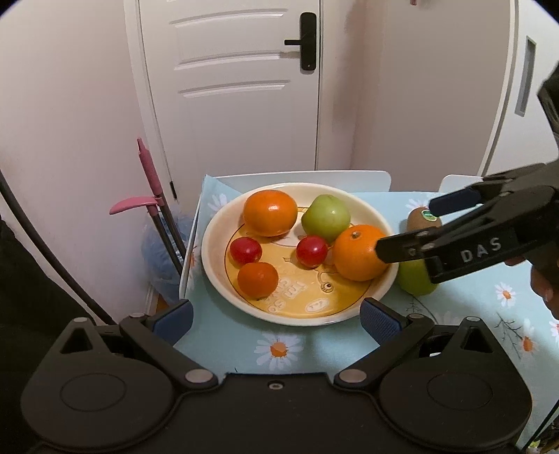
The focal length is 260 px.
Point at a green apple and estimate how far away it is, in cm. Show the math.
Pixel: (326, 217)
Edges: (313, 235), (341, 200)
Span in pixels = sqrt((341 - 313)^2 + (235 - 200)^2) = 45 px
True span: about 4.8 cm
Distance = focal length * true span / span in pixels = 260 * 4.8 / 45 = 27.7 cm
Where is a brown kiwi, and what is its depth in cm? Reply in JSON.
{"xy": [421, 218], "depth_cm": 28.1}
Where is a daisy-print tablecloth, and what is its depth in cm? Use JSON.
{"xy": [314, 349], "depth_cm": 20.9}
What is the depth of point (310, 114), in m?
1.090
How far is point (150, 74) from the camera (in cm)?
86.9
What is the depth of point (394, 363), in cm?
6.4
